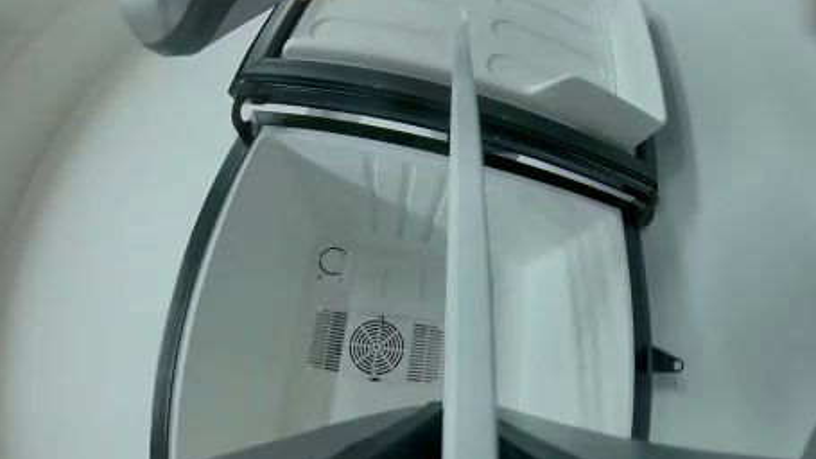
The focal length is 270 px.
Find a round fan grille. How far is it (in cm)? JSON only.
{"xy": [375, 343], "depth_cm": 38.7}
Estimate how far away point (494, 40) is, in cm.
23.3
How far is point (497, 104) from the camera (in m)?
0.216
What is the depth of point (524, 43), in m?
0.243
